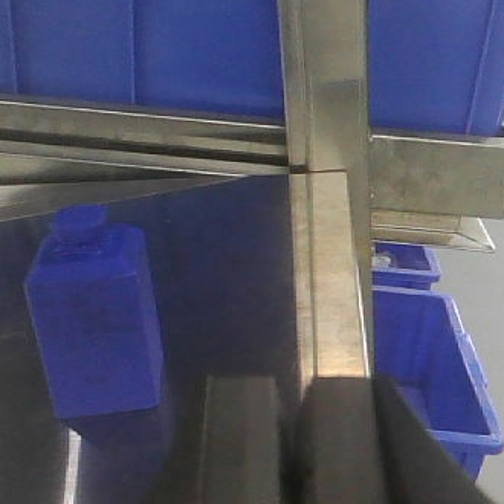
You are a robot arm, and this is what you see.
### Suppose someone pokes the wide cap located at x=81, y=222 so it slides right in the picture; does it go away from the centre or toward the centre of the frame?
toward the centre

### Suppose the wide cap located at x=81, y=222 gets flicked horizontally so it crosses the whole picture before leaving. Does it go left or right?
right

